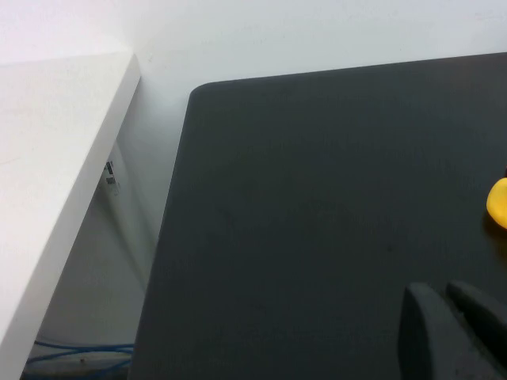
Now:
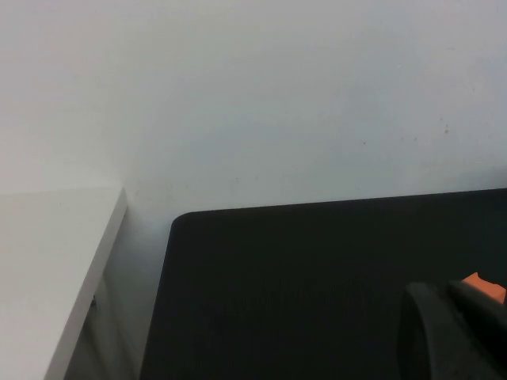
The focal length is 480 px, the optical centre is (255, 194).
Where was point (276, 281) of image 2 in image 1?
[301, 149]
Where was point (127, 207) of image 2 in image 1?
[140, 77]
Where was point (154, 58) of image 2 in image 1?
out of view
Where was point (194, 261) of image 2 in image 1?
[213, 131]
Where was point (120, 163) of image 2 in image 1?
[129, 22]
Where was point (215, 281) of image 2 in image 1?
[236, 150]
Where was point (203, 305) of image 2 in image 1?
[223, 173]
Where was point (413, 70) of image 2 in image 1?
out of view
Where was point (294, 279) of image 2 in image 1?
[321, 147]
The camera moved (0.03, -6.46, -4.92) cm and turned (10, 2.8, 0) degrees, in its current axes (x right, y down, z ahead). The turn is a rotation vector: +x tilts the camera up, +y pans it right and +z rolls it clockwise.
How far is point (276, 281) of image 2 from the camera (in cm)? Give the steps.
Match in image 1: (301, 149)
Lens distortion: small
Without the rotation = (301, 149) rotated by (-10, -2.8, 0) degrees = (277, 233)
Shift in y = 233 - 281 = -48 px
Pixels from centre = 233 - 194 = 39 px
Depth = (focal length × move down - pixels from centre × move ahead) / shift = (480 × (-6.46) - 39 × (-4.92)) / (-48) = (-3100.8 - (-191.88)) / (-48) = -2908.92 / (-48) = 60.6 cm
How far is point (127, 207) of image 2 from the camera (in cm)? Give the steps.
Match in image 1: (140, 77)
Lens distortion: small
Without the rotation = (140, 77) rotated by (-10, -2.8, 0) degrees = (118, 162)
Shift in y = 162 - 207 = -45 px
Pixels from centre = 162 - 194 = -32 px
Depth = (focal length × move down - pixels from centre × move ahead) / shift = (480 × (-6.46) - (-32) × (-4.92)) / (-45) = (-3100.8 - 157.44) / (-45) = -3258.24 / (-45) = 72.4 cm
